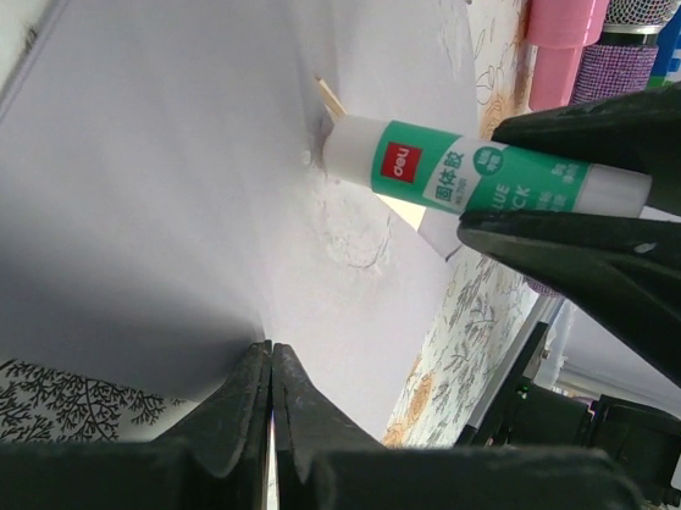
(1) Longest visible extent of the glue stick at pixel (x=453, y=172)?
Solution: 3 inches.
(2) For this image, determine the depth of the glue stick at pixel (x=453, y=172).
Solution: 5 inches.
